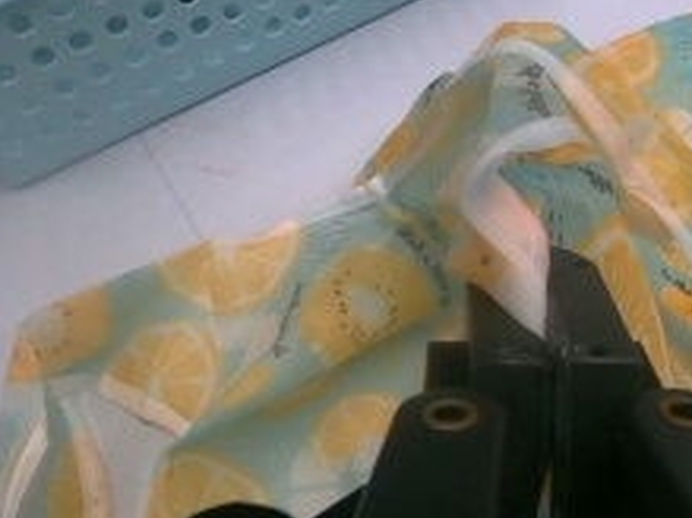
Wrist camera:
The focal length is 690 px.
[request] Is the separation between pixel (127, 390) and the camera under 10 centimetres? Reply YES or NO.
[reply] NO
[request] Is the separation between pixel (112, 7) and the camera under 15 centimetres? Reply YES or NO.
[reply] NO
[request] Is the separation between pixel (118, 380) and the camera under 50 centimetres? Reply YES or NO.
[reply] YES
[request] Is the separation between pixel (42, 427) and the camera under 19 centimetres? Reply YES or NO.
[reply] NO
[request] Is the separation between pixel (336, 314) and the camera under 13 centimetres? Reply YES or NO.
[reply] NO
